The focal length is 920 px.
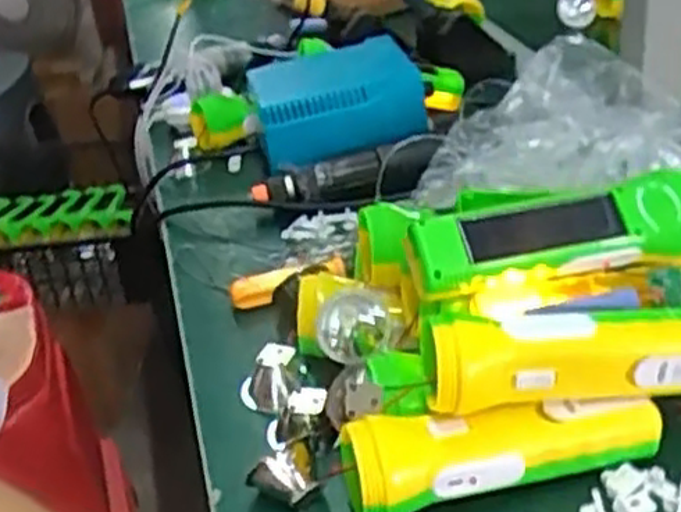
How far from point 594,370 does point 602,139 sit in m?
0.243

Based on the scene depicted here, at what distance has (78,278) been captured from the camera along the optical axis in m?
1.591

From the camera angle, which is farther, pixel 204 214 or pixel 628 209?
pixel 204 214

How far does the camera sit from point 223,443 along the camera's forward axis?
61.7 cm

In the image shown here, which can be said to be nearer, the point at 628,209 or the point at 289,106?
the point at 628,209

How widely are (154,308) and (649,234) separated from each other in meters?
1.141

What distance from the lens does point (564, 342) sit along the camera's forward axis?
0.459 m

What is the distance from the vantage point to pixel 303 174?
0.771 meters

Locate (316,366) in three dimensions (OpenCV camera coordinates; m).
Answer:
(-0.015, 0.069, 0.576)

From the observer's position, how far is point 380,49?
0.834 meters

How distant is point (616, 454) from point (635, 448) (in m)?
0.012

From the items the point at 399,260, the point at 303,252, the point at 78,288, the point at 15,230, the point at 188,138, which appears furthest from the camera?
the point at 15,230

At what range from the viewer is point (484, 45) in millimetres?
979

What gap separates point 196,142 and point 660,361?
0.536 m

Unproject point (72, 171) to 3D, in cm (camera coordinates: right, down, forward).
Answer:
(-61.2, -19.3, 211.0)

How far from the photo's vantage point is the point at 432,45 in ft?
3.339

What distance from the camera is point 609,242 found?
50.4cm

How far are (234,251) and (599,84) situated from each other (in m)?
0.324

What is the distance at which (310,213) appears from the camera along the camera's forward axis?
76.2 centimetres

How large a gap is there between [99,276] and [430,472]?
1.239 m

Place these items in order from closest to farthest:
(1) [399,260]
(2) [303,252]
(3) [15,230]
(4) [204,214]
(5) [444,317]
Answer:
(5) [444,317], (1) [399,260], (2) [303,252], (4) [204,214], (3) [15,230]

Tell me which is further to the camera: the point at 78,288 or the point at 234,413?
the point at 78,288

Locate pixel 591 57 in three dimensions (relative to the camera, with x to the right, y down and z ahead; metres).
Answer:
(0.200, -0.158, 0.724)
